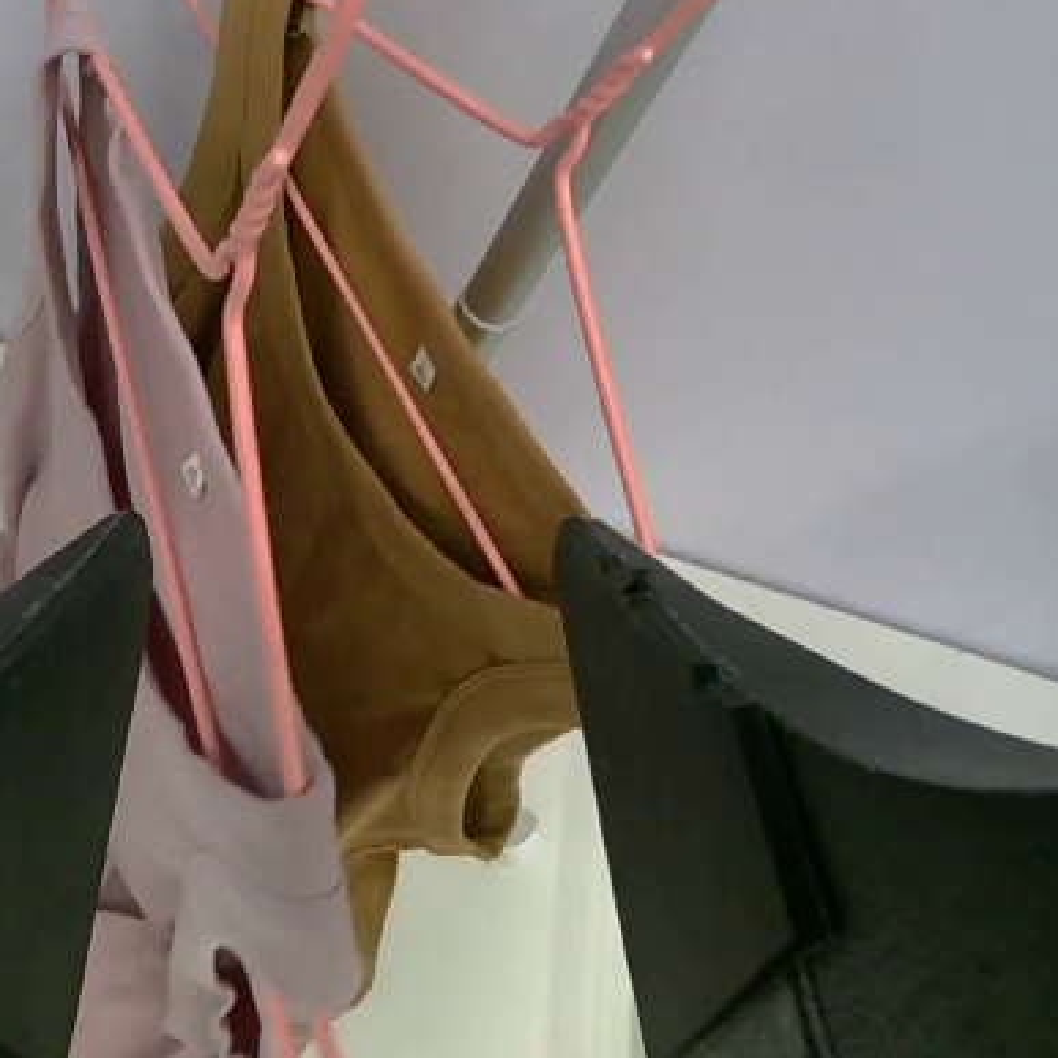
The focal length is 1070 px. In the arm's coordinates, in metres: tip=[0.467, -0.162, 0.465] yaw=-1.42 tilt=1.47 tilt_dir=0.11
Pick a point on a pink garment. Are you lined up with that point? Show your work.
Pink garment: pixel (222, 876)
Going straight down, the gripper lands at: (59, 959)
Error right in the image ~ 0.013 m
Error up in the image ~ -0.015 m (measured parallel to the ground, though from here the point appears above the landing spot)
Image right, in the arm's axes = (cos(yaw), sin(yaw)) = (cos(-1.42), sin(-1.42)) = (0.150, -0.989)
Image up, in the arm's axes = (-sin(yaw), cos(yaw)) = (0.989, 0.150)
Move = error right * image right + error up * image up = 0.013 * (0.150, -0.989) + (-0.015) * (0.989, 0.150) = (-0.013, -0.015) m
Target = tip + move = (0.467, -0.162) + (-0.013, -0.015) = (0.454, -0.177) m
Length of the move = sqrt((-0.013)**2 + (-0.015)**2) = 0.01985 m
Lined up (within 0.02 m)? 0.01985 < 0.02, so yes
